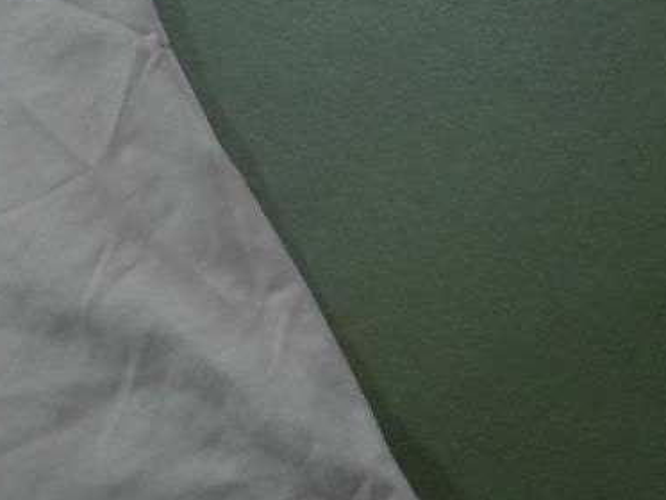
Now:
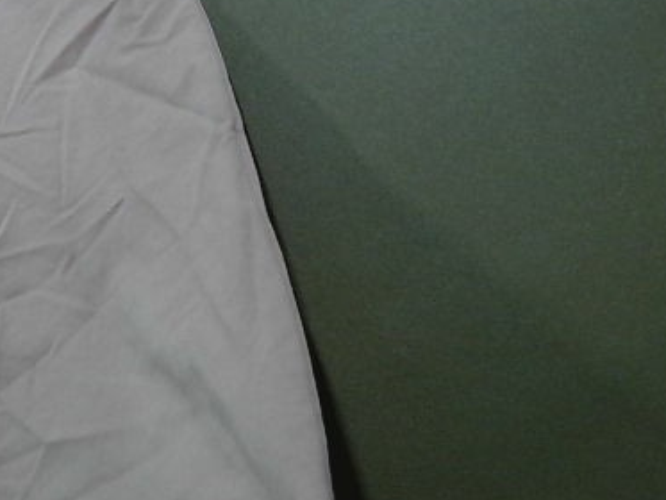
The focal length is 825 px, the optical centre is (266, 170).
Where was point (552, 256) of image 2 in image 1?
[520, 171]
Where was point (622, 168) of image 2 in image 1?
[609, 62]
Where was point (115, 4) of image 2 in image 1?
out of view
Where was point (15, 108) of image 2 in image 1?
out of view
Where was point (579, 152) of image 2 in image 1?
[556, 43]
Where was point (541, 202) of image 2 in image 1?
[507, 105]
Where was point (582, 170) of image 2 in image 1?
[560, 65]
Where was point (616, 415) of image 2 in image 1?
[599, 372]
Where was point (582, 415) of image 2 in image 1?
[555, 372]
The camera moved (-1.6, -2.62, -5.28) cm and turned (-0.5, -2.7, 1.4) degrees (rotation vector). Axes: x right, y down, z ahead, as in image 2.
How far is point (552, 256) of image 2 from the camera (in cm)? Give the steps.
Match in image 1: (520, 171)
Lens distortion: small
With the camera's turn undone = (520, 171) rotated by (0.5, 2.7, -1.4) degrees = (563, 157)
Parallax in y = 157 - 256 = -99 px
Pixels from centre = 157 - 170 = -13 px
Depth = (focal length * move down - pixels from centre * move ahead) / parallax = (825 * (-2.62) - (-13) * (-5.28)) / (-99) = (-2161.5 - 68.64) / (-99) = -2230.14 / (-99) = 22.5 cm
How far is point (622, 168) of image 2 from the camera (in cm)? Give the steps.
Match in image 1: (609, 62)
Lens distortion: small
With the camera's turn undone = (609, 62) rotated by (0.5, 2.7, -1.4) degrees = (653, 43)
Parallax in y = 43 - 168 = -125 px
Pixels from centre = 43 - 170 = -127 px
Depth = (focal length * move down - pixels from centre * move ahead) / parallax = (825 * (-2.62) - (-127) * (-5.28)) / (-125) = (-2161.5 - 670.56) / (-125) = -2832.06 / (-125) = 22.7 cm
